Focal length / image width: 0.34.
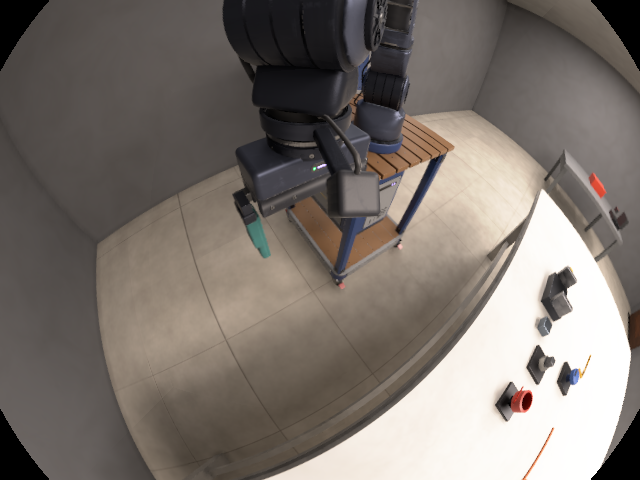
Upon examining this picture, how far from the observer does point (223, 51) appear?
101.4cm

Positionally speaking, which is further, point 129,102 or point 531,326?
point 129,102

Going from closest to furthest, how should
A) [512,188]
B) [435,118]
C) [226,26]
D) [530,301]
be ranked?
[226,26], [530,301], [512,188], [435,118]

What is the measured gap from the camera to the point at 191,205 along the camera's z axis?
5.273 ft

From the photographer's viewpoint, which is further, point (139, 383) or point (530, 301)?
point (139, 383)

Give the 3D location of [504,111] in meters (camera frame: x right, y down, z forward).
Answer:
(3.976, -2.770, 2.898)

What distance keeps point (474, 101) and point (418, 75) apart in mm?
2707

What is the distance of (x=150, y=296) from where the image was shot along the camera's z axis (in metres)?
1.164

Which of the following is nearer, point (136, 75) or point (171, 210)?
point (136, 75)

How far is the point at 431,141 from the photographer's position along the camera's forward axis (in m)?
0.761

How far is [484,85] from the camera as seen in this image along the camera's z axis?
2944 mm

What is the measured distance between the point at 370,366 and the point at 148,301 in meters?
1.498

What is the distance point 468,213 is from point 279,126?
2.124m

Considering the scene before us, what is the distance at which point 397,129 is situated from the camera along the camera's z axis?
2.005 ft

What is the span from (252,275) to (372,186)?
1.310 m

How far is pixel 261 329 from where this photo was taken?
1134 mm

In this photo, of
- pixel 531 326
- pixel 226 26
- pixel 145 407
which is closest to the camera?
pixel 226 26

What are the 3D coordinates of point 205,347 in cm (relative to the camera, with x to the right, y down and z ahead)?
(-66.7, 62.6, 104.1)

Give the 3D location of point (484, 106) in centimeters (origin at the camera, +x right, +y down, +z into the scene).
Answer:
(370.7, -300.9, 325.6)

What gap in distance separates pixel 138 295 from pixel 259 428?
1.204 metres

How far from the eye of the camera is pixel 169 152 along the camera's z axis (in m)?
1.360

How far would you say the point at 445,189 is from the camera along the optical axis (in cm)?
185.0

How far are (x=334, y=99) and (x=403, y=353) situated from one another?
4.288 feet
